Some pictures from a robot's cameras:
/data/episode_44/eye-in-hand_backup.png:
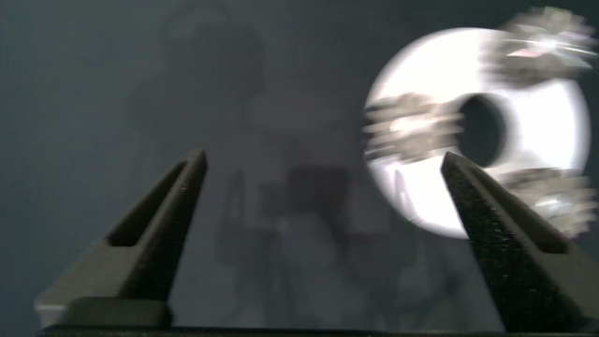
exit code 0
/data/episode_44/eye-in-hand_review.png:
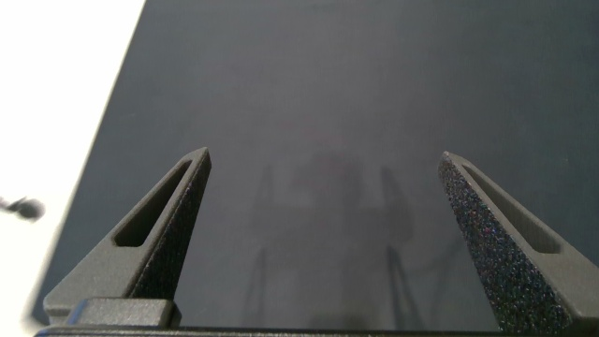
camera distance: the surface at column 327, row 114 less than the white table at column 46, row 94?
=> Yes
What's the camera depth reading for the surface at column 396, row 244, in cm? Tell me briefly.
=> 23.8cm or so.
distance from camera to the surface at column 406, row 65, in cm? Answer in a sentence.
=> Its depth is about 30.8cm.
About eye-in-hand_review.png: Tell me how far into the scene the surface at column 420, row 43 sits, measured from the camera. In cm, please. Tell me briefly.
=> Around 31.8cm.
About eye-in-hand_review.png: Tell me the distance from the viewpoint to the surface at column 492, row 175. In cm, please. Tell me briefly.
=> Roughly 25.4cm.
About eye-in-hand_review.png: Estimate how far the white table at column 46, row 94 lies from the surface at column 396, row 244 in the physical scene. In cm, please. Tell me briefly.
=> Roughly 40.9cm.
